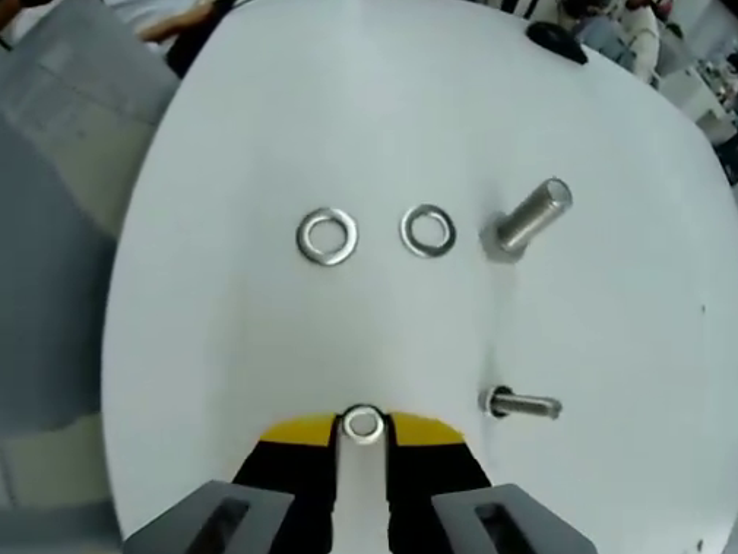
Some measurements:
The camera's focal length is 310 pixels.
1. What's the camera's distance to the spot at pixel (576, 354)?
17.2 cm or so.
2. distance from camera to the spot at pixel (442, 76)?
About 23.3 cm from the camera.
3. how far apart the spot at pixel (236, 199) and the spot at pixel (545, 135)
Roughly 26.2 cm in a straight line.
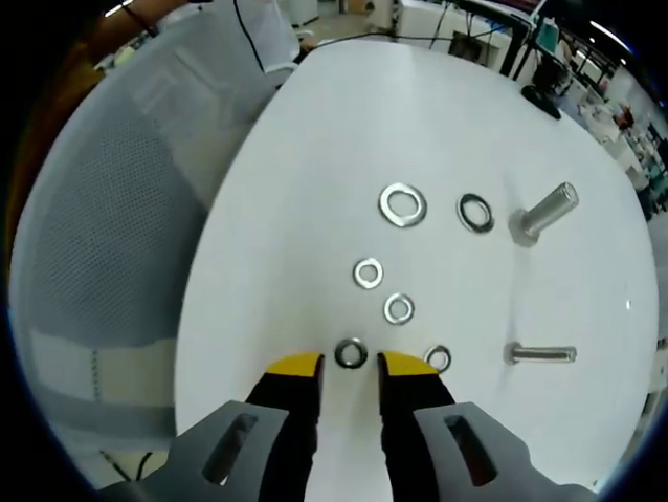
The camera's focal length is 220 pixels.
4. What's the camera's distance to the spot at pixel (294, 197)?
15.8 cm or so.
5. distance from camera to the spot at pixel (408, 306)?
About 12.7 cm from the camera.
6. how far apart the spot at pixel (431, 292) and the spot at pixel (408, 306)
Roughly 1.8 cm in a straight line.
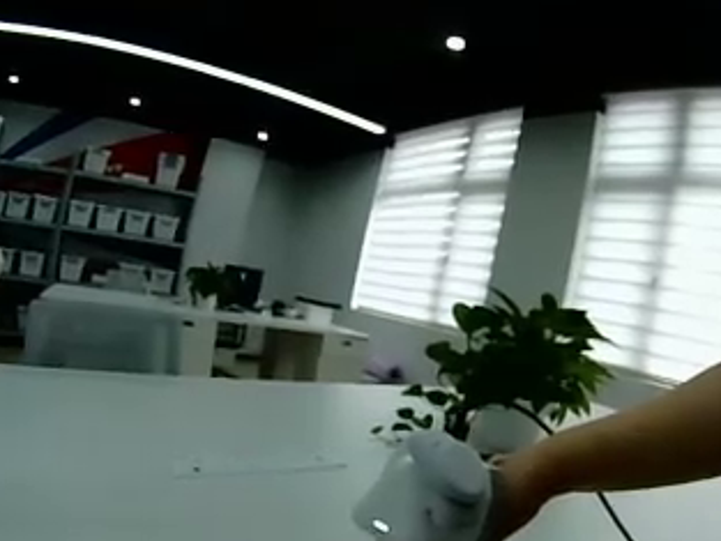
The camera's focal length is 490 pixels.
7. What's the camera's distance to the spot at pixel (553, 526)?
61.5 cm or so.
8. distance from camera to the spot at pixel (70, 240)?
About 393.7 cm from the camera.
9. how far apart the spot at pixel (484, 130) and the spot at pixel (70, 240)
Roughly 371.6 cm in a straight line.
